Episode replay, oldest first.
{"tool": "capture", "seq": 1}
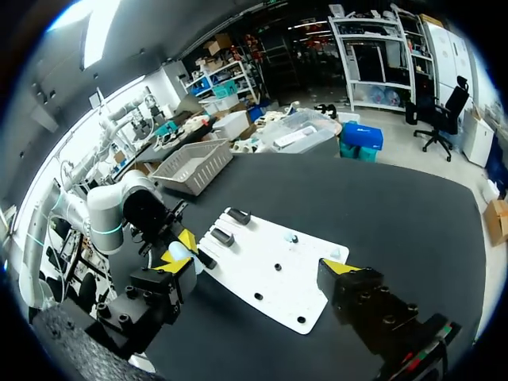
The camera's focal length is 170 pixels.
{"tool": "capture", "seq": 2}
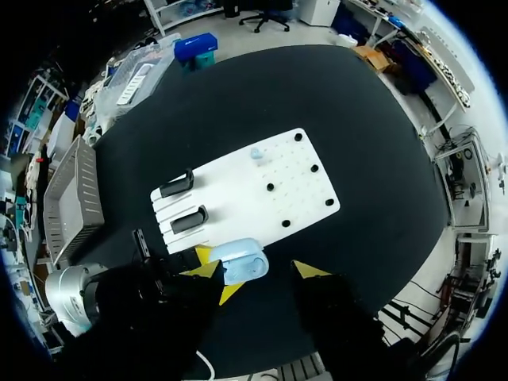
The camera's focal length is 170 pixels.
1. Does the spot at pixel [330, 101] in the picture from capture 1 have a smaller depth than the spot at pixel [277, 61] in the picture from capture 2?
No
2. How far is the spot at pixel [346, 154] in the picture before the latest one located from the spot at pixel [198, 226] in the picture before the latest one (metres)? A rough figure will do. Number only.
1.3
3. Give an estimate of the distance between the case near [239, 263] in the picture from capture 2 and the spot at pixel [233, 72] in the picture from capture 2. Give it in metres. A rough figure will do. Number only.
0.4
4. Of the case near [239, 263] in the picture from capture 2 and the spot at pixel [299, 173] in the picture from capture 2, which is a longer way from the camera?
spot at pixel [299, 173] in the picture from capture 2
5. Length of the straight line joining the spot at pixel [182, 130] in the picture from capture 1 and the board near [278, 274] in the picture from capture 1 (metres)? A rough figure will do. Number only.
1.4
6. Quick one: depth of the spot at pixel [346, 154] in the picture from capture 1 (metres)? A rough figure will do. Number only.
1.2
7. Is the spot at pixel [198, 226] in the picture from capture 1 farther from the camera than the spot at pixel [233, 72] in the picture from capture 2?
Yes
